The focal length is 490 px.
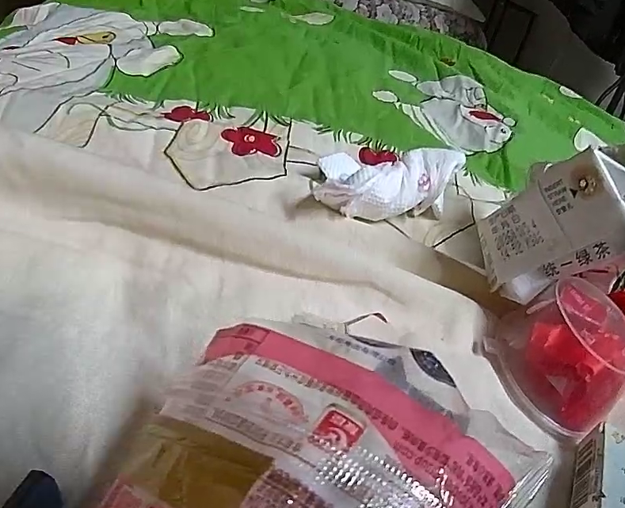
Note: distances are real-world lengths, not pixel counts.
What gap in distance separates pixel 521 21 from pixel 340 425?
251.0cm

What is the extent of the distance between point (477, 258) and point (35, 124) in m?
0.206

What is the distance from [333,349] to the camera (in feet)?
0.272

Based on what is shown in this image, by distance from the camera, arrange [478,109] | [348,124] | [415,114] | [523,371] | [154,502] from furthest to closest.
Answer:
[478,109] > [415,114] > [348,124] > [523,371] > [154,502]

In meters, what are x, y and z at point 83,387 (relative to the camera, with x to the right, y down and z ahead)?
(-0.058, 0.032, 0.110)

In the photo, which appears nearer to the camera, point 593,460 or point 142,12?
point 593,460

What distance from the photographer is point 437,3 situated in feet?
5.930

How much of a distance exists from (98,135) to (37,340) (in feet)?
0.371

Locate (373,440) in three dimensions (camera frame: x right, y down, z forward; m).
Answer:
(0.010, 0.028, 0.071)

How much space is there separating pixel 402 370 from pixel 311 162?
0.158m

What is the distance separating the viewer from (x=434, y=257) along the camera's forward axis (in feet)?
0.613

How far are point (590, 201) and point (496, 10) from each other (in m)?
2.450

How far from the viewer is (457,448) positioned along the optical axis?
7.4 cm

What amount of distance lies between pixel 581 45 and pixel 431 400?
2.243 m

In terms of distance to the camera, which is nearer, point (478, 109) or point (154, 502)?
point (154, 502)

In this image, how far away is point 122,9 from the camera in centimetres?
37.8

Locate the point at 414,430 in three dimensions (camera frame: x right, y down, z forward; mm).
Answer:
(17, 28, 74)

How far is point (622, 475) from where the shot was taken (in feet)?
0.375

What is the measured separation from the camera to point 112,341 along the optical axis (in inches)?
4.87

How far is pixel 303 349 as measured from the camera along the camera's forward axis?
0.082m

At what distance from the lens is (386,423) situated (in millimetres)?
73

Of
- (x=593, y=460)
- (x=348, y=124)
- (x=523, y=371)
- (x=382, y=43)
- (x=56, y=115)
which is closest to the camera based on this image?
(x=593, y=460)

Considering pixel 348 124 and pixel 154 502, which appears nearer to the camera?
pixel 154 502
